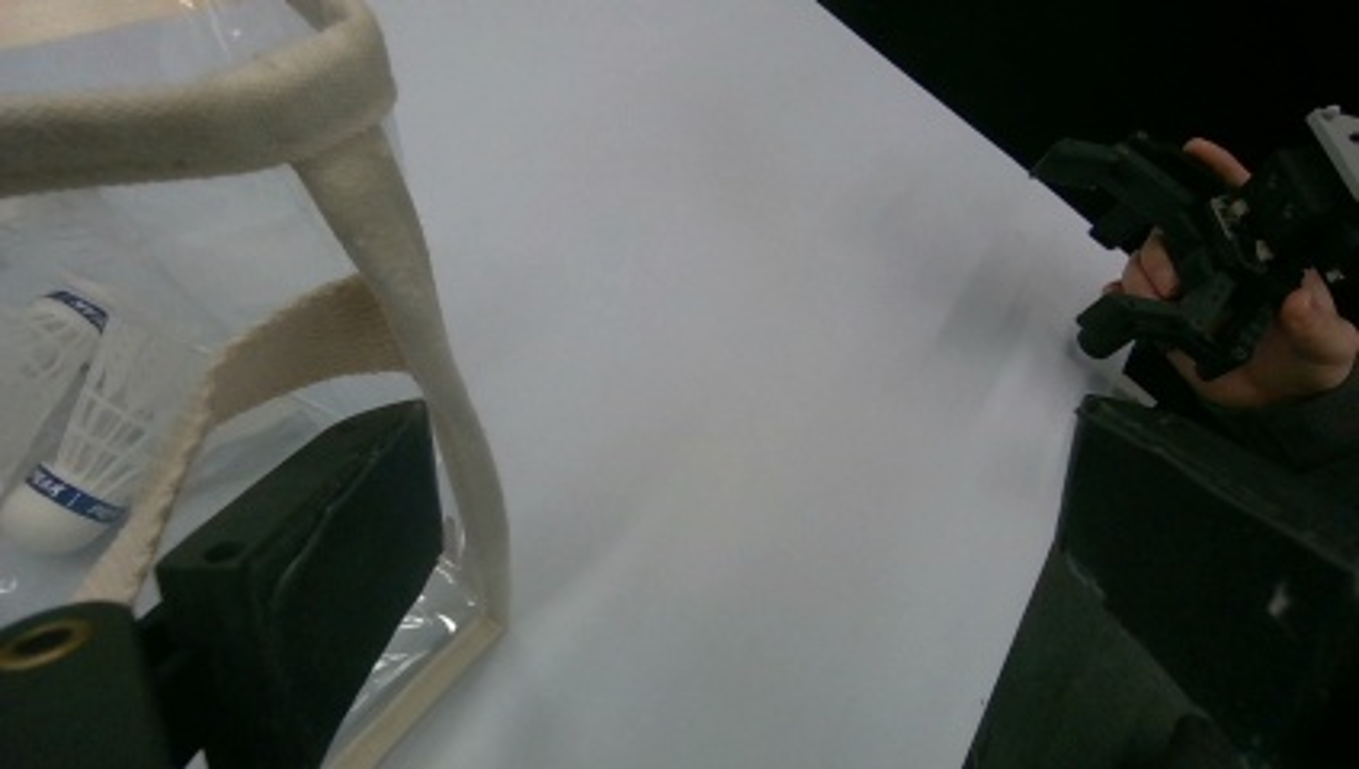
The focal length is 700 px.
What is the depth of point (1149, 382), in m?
0.48
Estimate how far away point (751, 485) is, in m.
0.32
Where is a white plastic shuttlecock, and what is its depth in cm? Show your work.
Location: (72, 495)
Edge pixels: (40, 548), (163, 338)
Size in pixels = √((163 - 40)² + (548 - 338)²) = 243 px
Actual size ≈ 6.9 cm
Distance from the camera = focal length · actual size / size in pixels = 700 · 6.9 / 243 = 19.9 cm
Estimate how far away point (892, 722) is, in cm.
28.8
